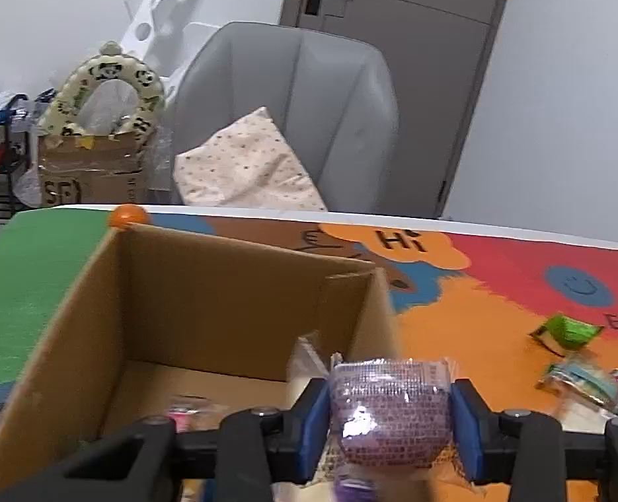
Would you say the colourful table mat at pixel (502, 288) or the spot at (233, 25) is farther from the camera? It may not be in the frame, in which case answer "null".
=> spot at (233, 25)
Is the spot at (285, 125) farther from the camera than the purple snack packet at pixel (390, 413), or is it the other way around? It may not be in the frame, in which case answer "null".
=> spot at (285, 125)
